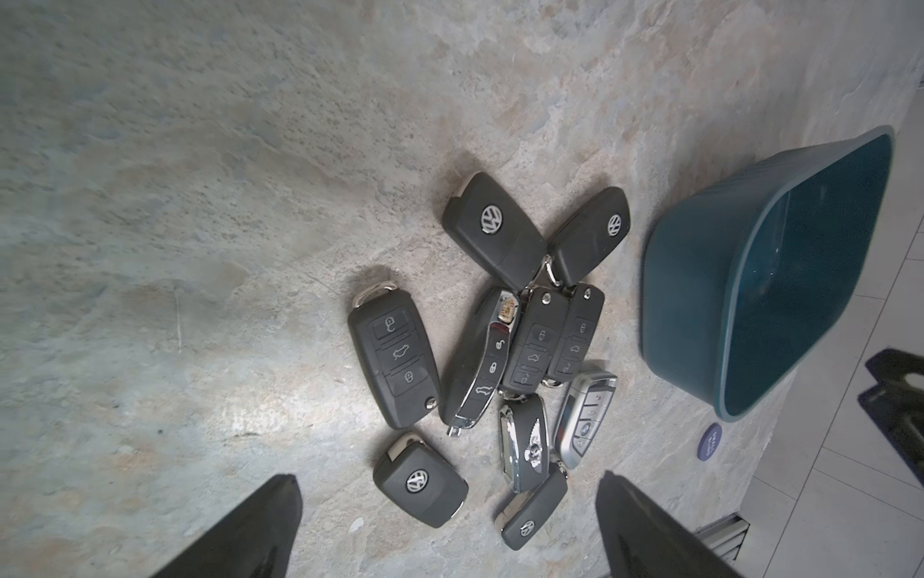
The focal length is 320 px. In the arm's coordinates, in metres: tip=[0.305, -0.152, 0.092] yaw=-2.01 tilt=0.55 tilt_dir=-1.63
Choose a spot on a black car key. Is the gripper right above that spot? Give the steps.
Black car key: at (386, 326)
Spot straight below the gripper: (379, 385)
Error right in the picture: about 0.004 m
Error up in the picture: about 0.026 m
Picture right, in the arm's axes = (cos(yaw), sin(yaw)) = (cos(-2.01), sin(-2.01)) = (-0.425, -0.905)
Picture up, in the arm's axes = (-sin(yaw), cos(yaw)) = (0.905, -0.425)
Move = error right * picture right + error up * picture up = 0.004 * (-0.425, -0.905) + 0.026 * (0.905, -0.425) = (0.022, -0.015) m
New position = tip + move = (0.305, -0.152) + (0.022, -0.015) = (0.327, -0.167) m
Length of the move = sqrt(0.022^2 + (-0.015)^2) = 0.027 m
Lined up (within 0.02 m)? 0.027 >= 0.02, so no
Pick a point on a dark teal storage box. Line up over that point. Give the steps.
Dark teal storage box: at (784, 285)
Spot straight below the gripper: (379, 385)
Error right in the picture: about 0.437 m
Error up in the picture: about 0.000 m
Picture right, in the arm's axes = (cos(yaw), sin(yaw)) = (cos(-2.01), sin(-2.01)) = (-0.425, -0.905)
Picture up, in the arm's axes = (-sin(yaw), cos(yaw)) = (0.905, -0.425)
Move = error right * picture right + error up * picture up = 0.437 * (-0.425, -0.905) + 0.000 * (0.905, -0.425) = (-0.186, -0.395) m
New position = tip + move = (0.305, -0.152) + (-0.186, -0.395) = (0.119, -0.547) m
Length of the move = sqrt((-0.186)^2 + (-0.395)^2) = 0.437 m
Lined up before moving (within 0.02 m)? 0.437 >= 0.02, so no
